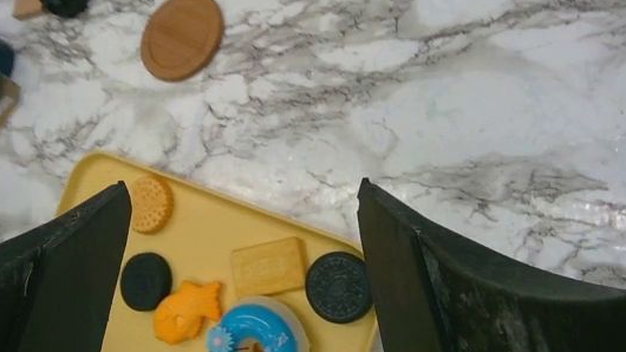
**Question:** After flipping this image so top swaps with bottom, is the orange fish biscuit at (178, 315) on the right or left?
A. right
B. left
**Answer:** B

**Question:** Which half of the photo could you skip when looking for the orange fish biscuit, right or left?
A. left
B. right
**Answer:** B

